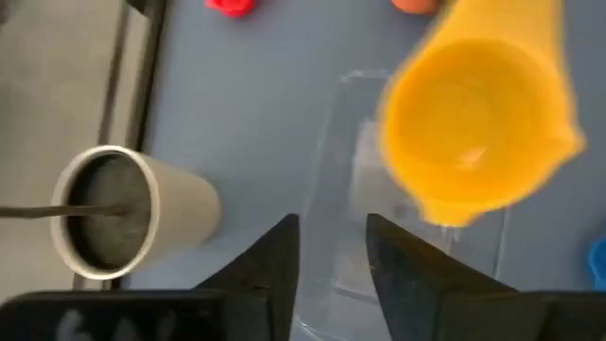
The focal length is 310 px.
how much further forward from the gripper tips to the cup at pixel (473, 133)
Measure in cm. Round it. around 3 cm
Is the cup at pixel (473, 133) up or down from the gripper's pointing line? up
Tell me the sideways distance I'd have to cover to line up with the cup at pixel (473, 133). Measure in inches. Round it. right: 2 in
